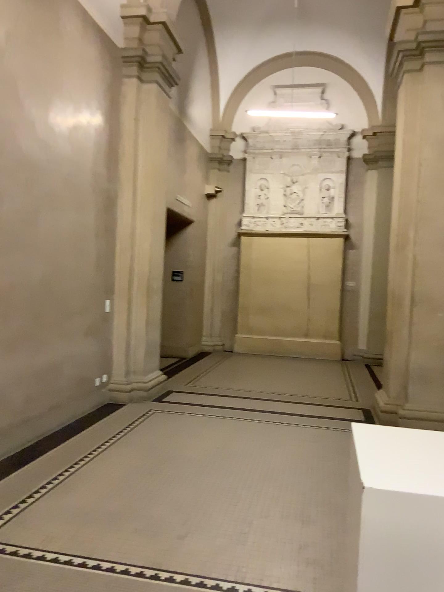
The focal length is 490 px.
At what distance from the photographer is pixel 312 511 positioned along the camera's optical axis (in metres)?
3.21

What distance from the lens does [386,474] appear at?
53.3 inches

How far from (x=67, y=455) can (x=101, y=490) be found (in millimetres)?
769

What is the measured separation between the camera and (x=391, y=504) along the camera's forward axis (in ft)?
4.12

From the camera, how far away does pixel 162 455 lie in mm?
4125

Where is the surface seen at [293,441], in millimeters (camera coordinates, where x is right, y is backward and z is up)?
(661, -4590, -1378)

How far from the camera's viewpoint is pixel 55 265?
466 centimetres

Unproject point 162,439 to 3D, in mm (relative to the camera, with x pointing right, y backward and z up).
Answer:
(-563, -4527, -1338)

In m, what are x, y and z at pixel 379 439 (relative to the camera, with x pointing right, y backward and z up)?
(0.52, -1.64, -0.49)

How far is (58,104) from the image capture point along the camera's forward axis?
4668 mm

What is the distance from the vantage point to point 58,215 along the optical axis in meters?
4.68

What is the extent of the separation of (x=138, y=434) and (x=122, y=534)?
5.91ft

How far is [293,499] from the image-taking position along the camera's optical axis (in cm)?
337

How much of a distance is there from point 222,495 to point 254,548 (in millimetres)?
685

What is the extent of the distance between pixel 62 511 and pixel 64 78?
392cm

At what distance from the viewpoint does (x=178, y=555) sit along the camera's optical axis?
265 cm

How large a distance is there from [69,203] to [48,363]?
62.5 inches
